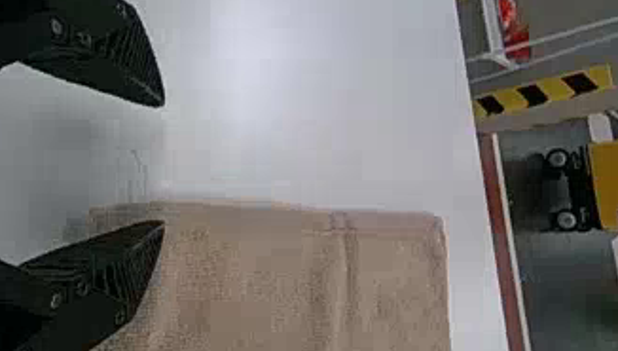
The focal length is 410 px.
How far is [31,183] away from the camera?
201mm

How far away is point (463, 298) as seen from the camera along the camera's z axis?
0.452 metres

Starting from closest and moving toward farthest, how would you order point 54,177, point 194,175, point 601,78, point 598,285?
1. point 54,177
2. point 194,175
3. point 601,78
4. point 598,285

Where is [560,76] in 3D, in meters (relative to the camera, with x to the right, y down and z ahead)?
(1.097, -0.431, 1.768)

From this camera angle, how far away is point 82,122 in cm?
22.1

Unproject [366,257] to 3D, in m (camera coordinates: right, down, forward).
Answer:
(0.048, 0.068, 0.346)

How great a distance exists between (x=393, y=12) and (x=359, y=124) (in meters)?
0.155

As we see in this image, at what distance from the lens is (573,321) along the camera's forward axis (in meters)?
3.618

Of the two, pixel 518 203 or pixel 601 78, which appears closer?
pixel 601 78

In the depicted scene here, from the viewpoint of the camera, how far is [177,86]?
0.860ft

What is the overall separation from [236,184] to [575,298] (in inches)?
174.25

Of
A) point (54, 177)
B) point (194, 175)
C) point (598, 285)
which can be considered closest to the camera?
point (54, 177)

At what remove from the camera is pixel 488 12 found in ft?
5.450

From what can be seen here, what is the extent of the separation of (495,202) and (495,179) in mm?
160

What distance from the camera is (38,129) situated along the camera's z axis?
0.206 metres

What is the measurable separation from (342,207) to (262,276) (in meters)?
0.098

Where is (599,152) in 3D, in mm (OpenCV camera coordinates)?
(2412, -189, 3370)

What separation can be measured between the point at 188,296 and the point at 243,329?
0.148ft

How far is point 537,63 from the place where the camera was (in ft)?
5.905

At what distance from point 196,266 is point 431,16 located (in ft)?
1.375

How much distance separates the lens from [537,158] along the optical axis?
11.655ft

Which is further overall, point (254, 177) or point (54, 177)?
point (254, 177)
